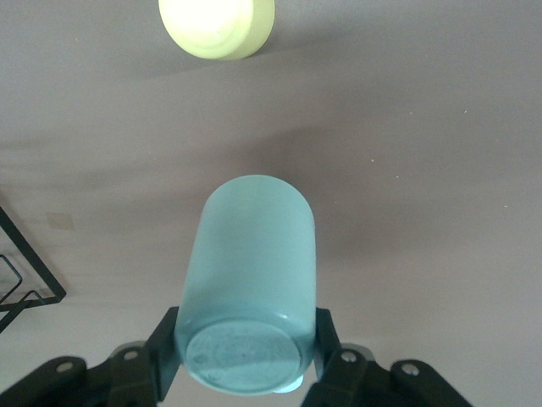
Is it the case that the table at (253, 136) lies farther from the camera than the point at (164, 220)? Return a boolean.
False
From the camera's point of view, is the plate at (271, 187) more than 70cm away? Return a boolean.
I don't see the plate anywhere in the frame.
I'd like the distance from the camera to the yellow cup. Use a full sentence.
The range from the camera to the yellow cup is 19cm.
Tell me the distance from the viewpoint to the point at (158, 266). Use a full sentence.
The camera is separated from the point at (158, 266) by 40cm.
